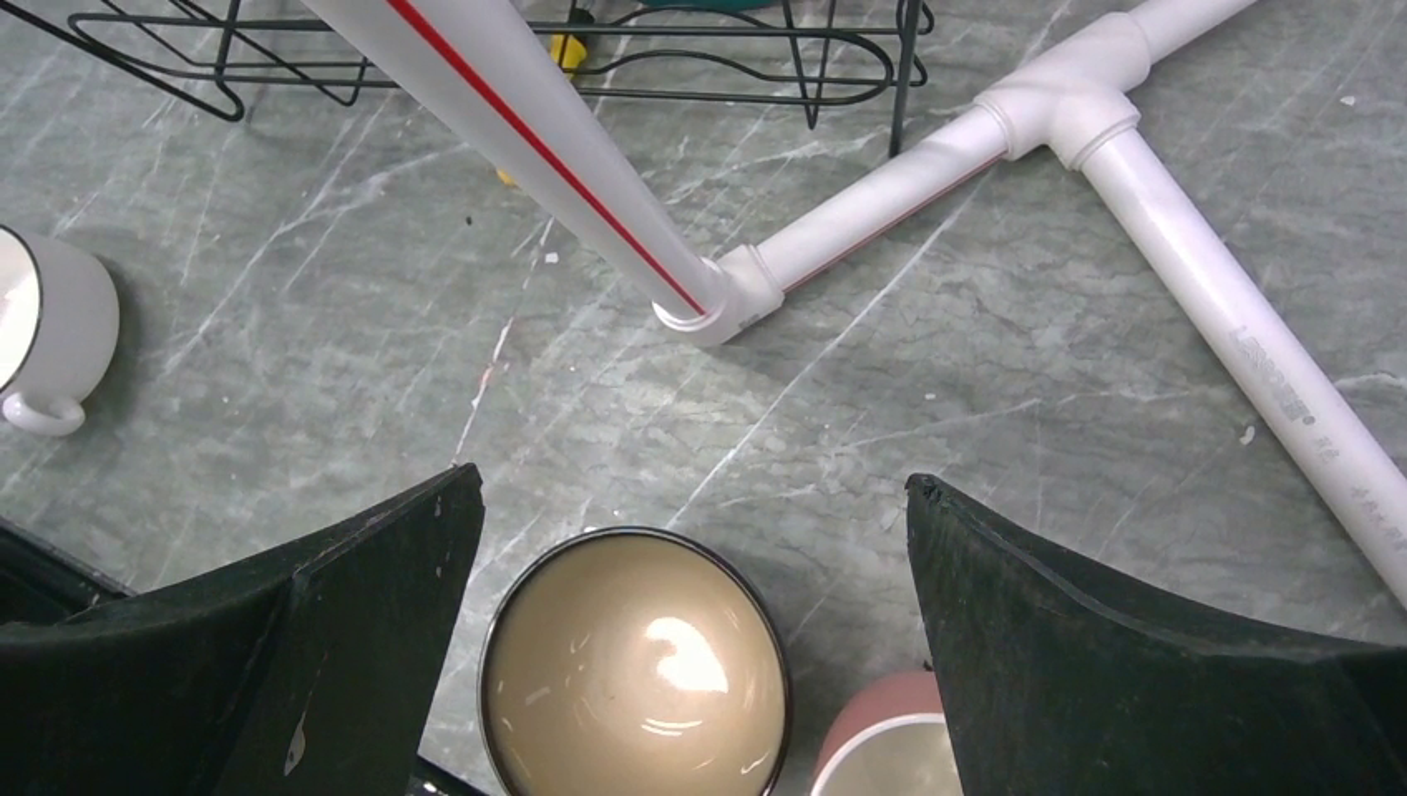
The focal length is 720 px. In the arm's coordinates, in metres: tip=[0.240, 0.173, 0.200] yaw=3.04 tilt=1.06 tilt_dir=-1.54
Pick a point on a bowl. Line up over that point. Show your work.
Bowl: pixel (632, 672)
Where the gripper would land: (801, 503)
Offset right in the picture ≈ -0.077 m
Offset up in the picture ≈ -0.075 m
Picture right, in the arm's axes = (cos(yaw), sin(yaw)) = (cos(3.04), sin(3.04)) = (-0.995, 0.101)
Picture up, in the arm's axes = (-sin(yaw), cos(yaw)) = (-0.101, -0.995)
Move = offset right · picture right + offset up · picture up = -0.077 · (-0.995, 0.101) + (-0.075) · (-0.101, -0.995) = (0.084, 0.067) m
New position = tip + move = (0.240, 0.173) + (0.084, 0.067) = (0.324, 0.240) m
Distance to move = √(0.084² + 0.067²) = 0.107 m
Lined up already (within 0.02 m)? 0.107 ≥ 0.02, so no
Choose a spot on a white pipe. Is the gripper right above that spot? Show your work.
White pipe: pixel (1321, 431)
Where the gripper would land: (801, 503)
Offset right in the picture ≈ 0.203 m
Offset up in the picture ≈ 0.025 m
Picture right, in the arm's axes = (cos(yaw), sin(yaw)) = (cos(3.04), sin(3.04)) = (-0.995, 0.101)
Picture up, in the arm's axes = (-sin(yaw), cos(yaw)) = (-0.101, -0.995)
Move = offset right · picture right + offset up · picture up = 0.203 · (-0.995, 0.101) + 0.025 · (-0.101, -0.995) = (-0.205, -0.004) m
New position = tip + move = (0.240, 0.173) + (-0.205, -0.004) = (0.035, 0.169) m
Distance to move = √((-0.205)² + (-0.004)²) = 0.205 m
Lined up (within 0.02 m)? 0.205 ≥ 0.02, so no
